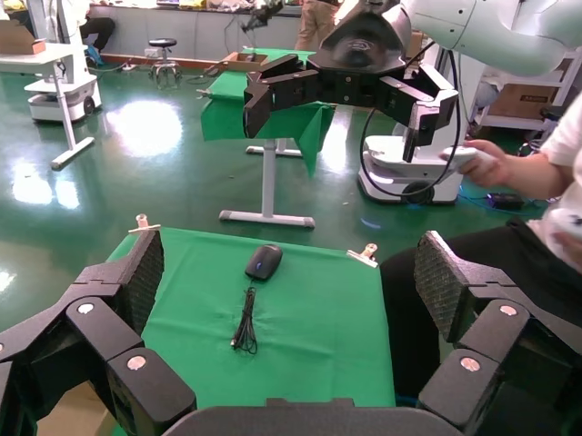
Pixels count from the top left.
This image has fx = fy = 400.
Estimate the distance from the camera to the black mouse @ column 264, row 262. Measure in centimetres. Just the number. 83.3
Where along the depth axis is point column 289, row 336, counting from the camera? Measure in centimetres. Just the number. 70.3
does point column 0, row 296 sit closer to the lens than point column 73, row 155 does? Yes.
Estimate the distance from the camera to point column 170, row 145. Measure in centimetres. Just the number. 330.6
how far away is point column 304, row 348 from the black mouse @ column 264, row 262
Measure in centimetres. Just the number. 21.4
